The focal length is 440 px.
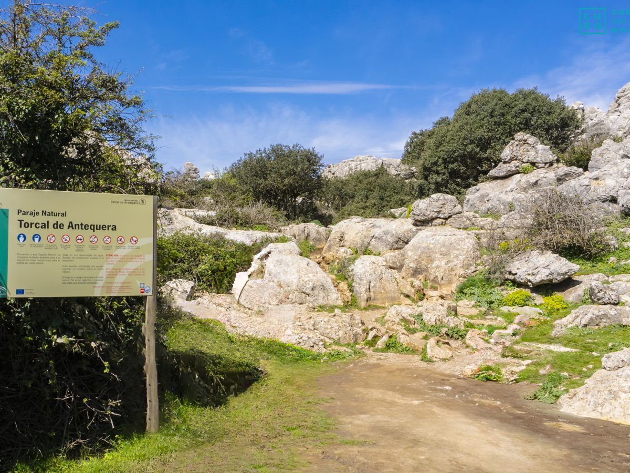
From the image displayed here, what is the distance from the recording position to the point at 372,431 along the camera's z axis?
6.00 meters

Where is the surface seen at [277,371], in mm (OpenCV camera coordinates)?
(-763, 2783, 9121)

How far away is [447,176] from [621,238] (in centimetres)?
1498

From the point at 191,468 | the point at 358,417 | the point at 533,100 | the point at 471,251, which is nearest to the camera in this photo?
the point at 191,468

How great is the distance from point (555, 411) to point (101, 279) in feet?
22.6

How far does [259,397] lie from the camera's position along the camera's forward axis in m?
7.42

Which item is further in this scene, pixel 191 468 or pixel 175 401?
pixel 175 401

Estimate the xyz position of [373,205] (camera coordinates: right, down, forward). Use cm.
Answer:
(421, -223, 3224)

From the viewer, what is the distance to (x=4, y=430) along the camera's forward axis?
4.77 meters

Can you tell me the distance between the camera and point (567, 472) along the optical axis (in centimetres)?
475

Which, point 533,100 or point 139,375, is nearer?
point 139,375

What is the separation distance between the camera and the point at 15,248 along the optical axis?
4863mm

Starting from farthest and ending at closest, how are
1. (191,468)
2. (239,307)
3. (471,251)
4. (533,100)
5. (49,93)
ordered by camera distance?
(533,100)
(471,251)
(239,307)
(49,93)
(191,468)

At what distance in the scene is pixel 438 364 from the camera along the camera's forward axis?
32.7 ft

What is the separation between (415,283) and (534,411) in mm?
8747

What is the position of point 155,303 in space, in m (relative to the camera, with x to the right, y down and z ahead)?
(-2.09, 0.88, 5.79)

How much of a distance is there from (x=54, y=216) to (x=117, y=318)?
163 cm

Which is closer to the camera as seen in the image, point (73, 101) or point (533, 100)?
point (73, 101)

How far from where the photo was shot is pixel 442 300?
538 inches

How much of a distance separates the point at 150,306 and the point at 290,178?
2488 cm

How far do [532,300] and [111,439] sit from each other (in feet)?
40.2

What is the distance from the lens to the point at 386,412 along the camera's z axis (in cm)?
684

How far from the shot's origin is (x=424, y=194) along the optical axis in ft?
103
